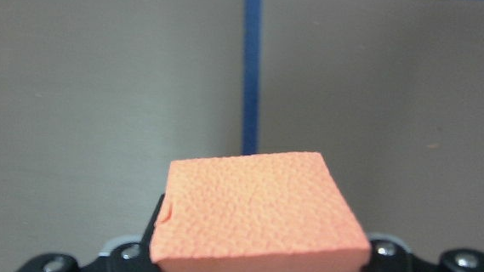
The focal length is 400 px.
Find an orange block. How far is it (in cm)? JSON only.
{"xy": [259, 240], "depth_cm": 10.8}
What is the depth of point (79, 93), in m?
0.252
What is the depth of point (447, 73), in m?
0.215
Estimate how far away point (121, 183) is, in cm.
25.9
